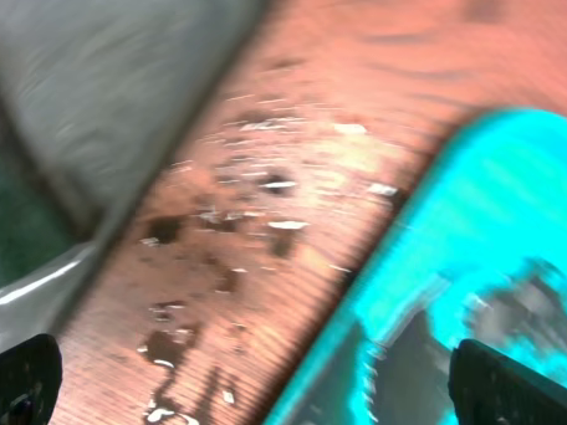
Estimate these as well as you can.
Need depth of point (345,229) from the camera. Roughly is fine. 21cm.
Report the depth value at point (86,286). Roughly is fine. 19cm.
Between point (95,229) and point (261,259), how far is it? Roughly is fine. 8cm.
Now determine: point (439,106) or point (95,229), which is farther from the camera? Point (439,106).
Find the distance between point (261,259) and the camera. Roughly is fine. 21cm.
How far away from the viewer does point (328,224) sit? Roughly is fine. 21cm.
